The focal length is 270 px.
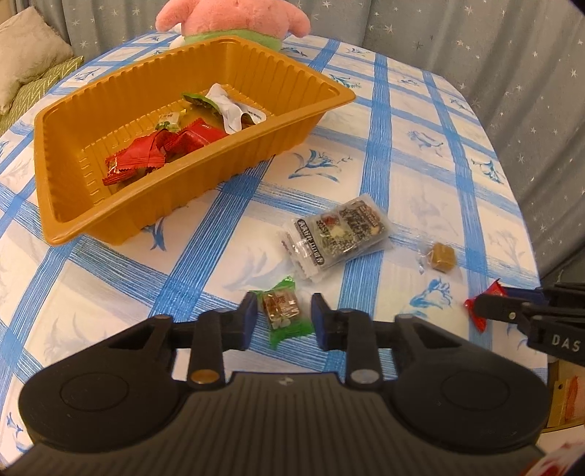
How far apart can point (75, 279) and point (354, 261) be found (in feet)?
0.714

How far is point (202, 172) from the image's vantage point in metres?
0.188

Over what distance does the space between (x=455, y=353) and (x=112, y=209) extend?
0.544 feet

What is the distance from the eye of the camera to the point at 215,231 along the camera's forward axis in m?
0.202

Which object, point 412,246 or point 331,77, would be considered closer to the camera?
point 412,246

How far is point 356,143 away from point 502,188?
0.727 feet

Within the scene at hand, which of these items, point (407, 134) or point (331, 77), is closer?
point (407, 134)

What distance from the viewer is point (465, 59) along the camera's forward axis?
48.0cm

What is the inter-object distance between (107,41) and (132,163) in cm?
100.4

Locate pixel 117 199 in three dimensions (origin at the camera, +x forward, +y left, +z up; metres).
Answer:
(0.131, 0.094, 0.018)

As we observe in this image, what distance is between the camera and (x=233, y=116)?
0.245 metres

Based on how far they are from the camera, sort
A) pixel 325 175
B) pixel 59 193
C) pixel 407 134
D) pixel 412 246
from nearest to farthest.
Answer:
pixel 59 193, pixel 412 246, pixel 325 175, pixel 407 134

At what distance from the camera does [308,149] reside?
0.270 meters

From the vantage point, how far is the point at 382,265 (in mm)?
201

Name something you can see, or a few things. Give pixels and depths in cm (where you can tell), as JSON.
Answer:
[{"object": "orange tray", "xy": [65, 219]}, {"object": "green-wrapped candy", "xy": [283, 309], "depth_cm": 15.9}]

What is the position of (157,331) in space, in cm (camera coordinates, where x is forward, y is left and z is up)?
(7.9, 4.3, -3.3)

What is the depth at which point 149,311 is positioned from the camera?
160 mm

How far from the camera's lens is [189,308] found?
166 mm
